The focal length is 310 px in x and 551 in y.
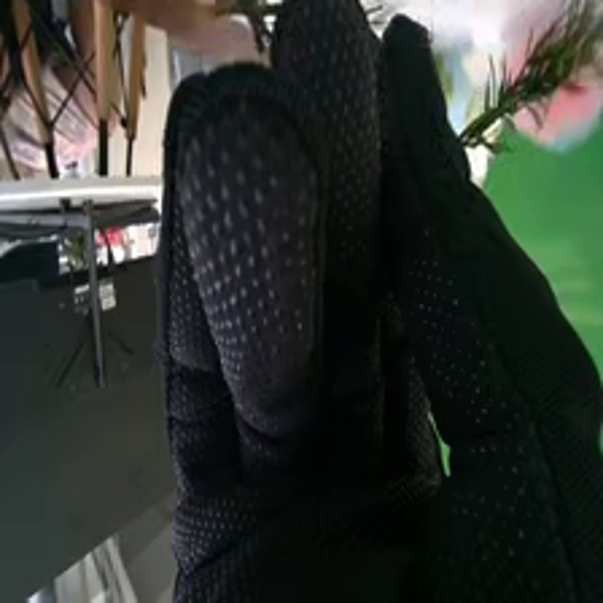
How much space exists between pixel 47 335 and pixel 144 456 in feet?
0.845

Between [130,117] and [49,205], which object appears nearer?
[49,205]

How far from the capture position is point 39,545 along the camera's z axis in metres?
0.600

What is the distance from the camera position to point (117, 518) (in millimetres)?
703

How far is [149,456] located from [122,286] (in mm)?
246

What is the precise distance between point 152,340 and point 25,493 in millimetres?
284

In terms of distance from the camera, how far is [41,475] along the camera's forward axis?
1.983 ft

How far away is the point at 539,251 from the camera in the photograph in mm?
1073

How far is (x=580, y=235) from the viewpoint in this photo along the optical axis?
998 mm

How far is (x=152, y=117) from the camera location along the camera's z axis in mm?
1867

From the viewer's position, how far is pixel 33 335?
59.7 centimetres

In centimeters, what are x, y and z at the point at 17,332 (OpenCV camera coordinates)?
(-55.1, 3.5, 58.0)

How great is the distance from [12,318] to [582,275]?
154.2 centimetres

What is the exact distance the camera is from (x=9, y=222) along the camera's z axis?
530 mm

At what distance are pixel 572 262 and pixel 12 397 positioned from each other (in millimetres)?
1534

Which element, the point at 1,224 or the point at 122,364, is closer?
the point at 1,224

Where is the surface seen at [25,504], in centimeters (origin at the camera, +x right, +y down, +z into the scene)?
(-54.2, 22.4, 58.7)

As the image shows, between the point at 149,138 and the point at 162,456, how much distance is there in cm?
143.9

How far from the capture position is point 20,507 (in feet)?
1.907

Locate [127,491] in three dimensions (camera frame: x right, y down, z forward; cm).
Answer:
(-42.2, 25.8, 72.1)

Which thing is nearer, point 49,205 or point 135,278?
point 49,205
